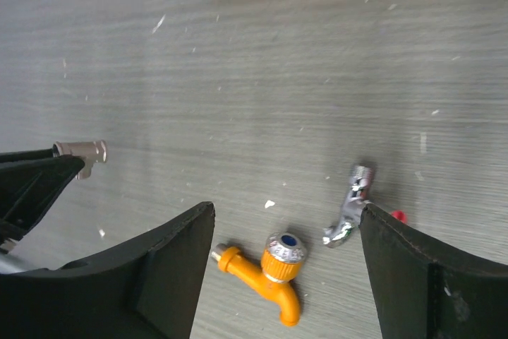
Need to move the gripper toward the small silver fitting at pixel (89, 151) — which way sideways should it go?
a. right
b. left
b
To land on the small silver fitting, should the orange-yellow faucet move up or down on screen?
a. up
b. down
a
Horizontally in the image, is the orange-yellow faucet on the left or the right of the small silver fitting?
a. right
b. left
a
